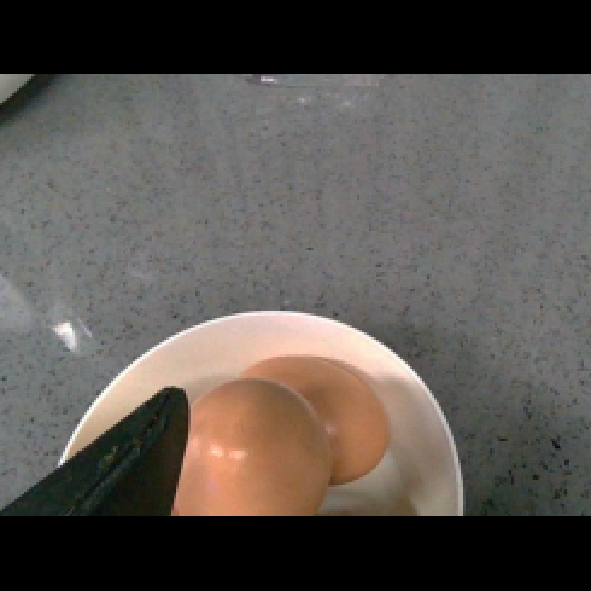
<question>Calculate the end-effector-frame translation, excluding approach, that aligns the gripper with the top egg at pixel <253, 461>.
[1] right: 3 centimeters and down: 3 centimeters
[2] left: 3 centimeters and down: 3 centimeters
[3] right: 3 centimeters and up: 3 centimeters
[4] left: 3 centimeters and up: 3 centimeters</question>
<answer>2</answer>
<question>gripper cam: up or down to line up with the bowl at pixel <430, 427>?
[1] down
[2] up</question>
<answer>1</answer>
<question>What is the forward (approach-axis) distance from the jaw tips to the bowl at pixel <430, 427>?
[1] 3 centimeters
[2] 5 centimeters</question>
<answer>2</answer>
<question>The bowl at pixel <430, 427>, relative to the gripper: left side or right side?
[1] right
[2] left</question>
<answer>1</answer>
